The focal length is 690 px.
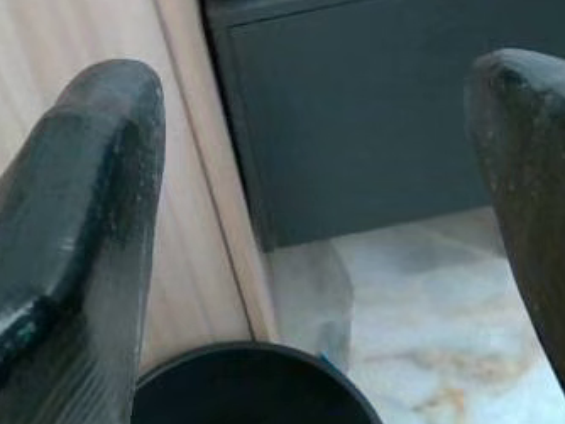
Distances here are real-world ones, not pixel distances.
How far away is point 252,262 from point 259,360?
0.400 ft

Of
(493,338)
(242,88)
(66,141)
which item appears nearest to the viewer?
(66,141)

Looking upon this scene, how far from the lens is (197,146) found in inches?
21.84

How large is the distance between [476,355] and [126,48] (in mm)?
680

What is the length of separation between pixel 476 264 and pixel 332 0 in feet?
1.809

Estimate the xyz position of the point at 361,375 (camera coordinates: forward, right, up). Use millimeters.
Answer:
(967, 105, -219)

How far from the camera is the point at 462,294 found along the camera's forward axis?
1031 millimetres

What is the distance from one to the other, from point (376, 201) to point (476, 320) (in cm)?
28.6

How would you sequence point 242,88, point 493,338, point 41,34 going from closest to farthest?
point 41,34 → point 242,88 → point 493,338

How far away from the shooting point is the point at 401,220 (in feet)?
2.795

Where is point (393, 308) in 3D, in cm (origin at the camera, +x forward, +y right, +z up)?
(103.4, 16.0, -13.8)

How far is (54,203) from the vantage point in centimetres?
6.1

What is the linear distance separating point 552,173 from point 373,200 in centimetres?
75.4

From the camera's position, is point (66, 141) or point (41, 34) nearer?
point (66, 141)

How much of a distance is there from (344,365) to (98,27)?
25.36 inches

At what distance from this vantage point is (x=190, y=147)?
555 mm

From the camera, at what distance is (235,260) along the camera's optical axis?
64.5cm

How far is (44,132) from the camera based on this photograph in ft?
0.224

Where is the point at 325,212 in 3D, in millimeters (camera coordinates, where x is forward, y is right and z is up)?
(829, 50, 2)

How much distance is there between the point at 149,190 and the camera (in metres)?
0.083

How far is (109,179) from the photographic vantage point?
0.065 meters

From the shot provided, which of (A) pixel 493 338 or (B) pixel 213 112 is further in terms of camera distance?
(A) pixel 493 338
